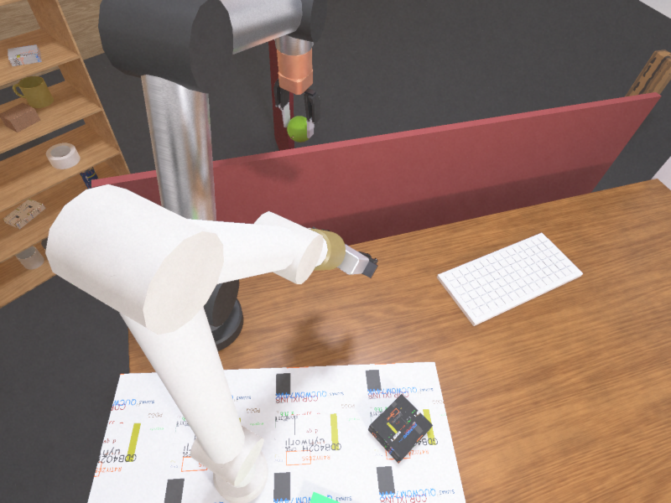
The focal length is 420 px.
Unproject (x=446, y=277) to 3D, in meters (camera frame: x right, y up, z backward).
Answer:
(0.236, -0.056, -0.903)

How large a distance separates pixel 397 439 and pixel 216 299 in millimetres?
368

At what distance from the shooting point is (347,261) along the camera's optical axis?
0.59m

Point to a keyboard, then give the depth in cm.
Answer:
[507,277], 91.2 cm

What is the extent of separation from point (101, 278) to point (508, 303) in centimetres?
82.2

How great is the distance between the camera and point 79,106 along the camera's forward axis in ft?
5.50

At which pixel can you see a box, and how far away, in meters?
(400, 427), 0.695 meters

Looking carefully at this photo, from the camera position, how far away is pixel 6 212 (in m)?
1.87

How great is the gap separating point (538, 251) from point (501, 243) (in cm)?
8.0

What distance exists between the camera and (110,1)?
43.8 centimetres

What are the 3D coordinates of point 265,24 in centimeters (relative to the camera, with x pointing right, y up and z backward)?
(-10.1, 32.6, -61.1)

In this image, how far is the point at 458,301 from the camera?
87.3 centimetres

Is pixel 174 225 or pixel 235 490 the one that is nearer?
pixel 174 225

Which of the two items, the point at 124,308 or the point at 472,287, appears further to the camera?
the point at 472,287

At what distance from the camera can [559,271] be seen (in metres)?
0.94

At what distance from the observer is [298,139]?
1.02m

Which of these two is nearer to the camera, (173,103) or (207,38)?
(207,38)

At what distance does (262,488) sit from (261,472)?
28 mm

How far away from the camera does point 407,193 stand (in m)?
1.12
